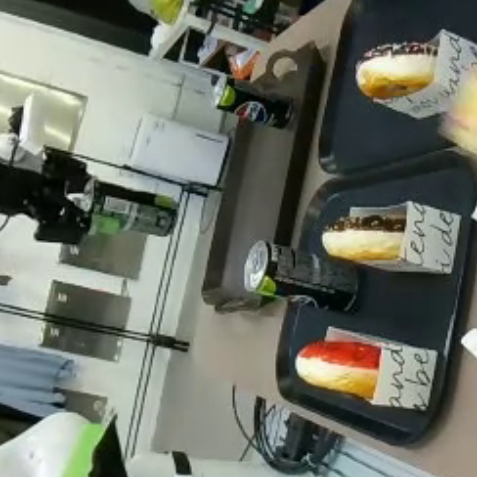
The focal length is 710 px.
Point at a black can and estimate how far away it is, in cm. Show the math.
Position in the image: (282, 270)
Endpoints: (245, 262), (356, 294)
Apparent span = sqrt((356 - 245)^2 + (294 - 262)^2) = 116 px
Physical span ≈ 12.0 cm
Depth = focal length * physical span / apparent span = 710 * 12.0 / 116 = 73.4 cm
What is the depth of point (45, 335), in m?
4.063
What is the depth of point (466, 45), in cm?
59.6
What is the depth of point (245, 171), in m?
1.174
